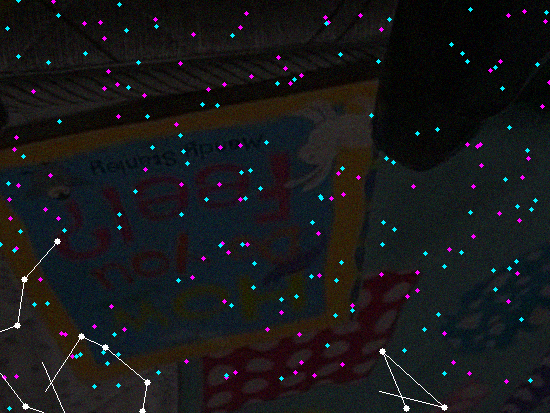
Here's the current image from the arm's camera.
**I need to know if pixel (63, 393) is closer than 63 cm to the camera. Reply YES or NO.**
YES.

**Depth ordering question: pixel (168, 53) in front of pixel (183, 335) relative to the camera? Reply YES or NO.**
YES.

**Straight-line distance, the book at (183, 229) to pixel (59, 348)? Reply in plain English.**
Roughly 11.4 cm in a straight line.

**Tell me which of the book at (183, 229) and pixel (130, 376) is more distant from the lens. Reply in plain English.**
Pixel (130, 376) sits farther back.

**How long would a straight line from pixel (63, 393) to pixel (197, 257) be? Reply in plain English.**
Estimated: 14.7 cm.

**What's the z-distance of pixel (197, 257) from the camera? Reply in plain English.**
I'd say 27.3 cm.

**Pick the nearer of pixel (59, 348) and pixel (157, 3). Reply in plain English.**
Closer: pixel (157, 3)

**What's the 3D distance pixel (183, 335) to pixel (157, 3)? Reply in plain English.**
That's roughly 19.2 cm.

